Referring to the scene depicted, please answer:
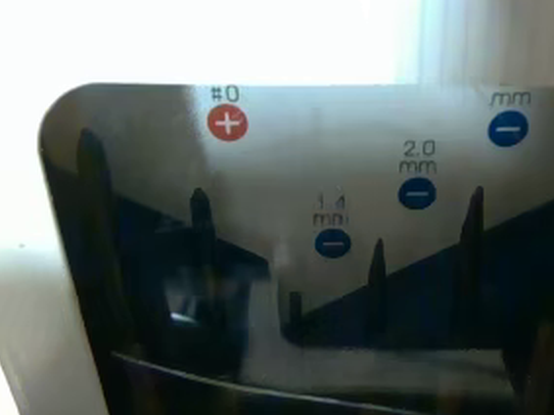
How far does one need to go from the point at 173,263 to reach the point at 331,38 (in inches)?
1.34

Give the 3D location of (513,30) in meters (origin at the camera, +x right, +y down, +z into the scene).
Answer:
(0.017, -0.013, 0.044)

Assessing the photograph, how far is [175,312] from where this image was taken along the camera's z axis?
7.0cm

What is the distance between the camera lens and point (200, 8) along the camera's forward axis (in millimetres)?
46

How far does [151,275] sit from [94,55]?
2.8 cm

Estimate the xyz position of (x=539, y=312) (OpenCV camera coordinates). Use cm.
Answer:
(2.8, 1.1, 6.6)

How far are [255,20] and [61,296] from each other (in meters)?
0.03

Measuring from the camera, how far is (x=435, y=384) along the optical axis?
0.07 meters

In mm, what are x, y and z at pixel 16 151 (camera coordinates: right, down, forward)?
(-21, -5, 54)

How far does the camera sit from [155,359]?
7.0cm

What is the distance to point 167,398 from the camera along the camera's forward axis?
7.0 centimetres

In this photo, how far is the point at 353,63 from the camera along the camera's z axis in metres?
0.05

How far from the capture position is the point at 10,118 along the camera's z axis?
0.171 feet

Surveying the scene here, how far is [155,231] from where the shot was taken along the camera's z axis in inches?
2.73

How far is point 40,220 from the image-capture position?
0.186 feet
